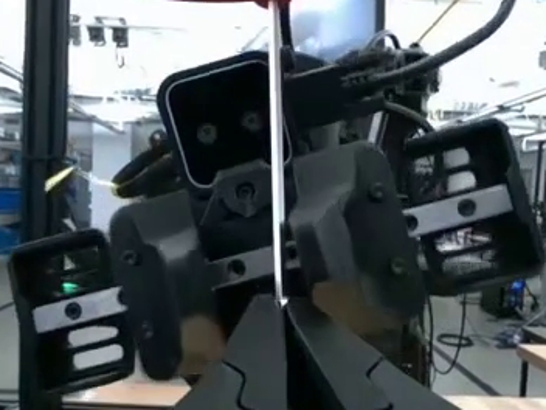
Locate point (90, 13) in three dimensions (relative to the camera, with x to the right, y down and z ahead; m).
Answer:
(-1.696, -1.772, 4.622)

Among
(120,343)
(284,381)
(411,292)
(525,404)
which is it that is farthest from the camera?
(525,404)

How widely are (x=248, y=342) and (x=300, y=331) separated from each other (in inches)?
0.41

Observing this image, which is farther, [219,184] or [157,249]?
[219,184]

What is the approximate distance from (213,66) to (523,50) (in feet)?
16.43

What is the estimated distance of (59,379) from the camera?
0.18 m

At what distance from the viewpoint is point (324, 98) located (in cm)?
20.5

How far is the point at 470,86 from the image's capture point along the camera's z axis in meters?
4.61

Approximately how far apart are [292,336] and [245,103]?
12.9 centimetres

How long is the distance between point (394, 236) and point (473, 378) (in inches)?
129.59

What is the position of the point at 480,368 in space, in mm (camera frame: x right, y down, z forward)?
(1317, 1048, 3214)

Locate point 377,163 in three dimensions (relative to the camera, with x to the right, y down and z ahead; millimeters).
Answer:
(33, -13, 164)

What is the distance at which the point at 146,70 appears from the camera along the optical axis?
15.311 feet

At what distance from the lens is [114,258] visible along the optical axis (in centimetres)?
16.6

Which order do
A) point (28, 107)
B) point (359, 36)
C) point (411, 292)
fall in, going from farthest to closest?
1. point (359, 36)
2. point (28, 107)
3. point (411, 292)

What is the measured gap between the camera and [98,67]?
4.65 meters

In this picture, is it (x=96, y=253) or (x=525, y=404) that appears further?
(x=525, y=404)

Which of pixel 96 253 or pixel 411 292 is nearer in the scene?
pixel 411 292

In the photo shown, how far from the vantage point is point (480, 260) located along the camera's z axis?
18.3 centimetres

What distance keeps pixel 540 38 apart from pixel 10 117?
193.69 inches

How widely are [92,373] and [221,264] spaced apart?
6.5 centimetres

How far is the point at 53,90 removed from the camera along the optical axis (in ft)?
1.61

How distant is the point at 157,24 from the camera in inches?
181.63
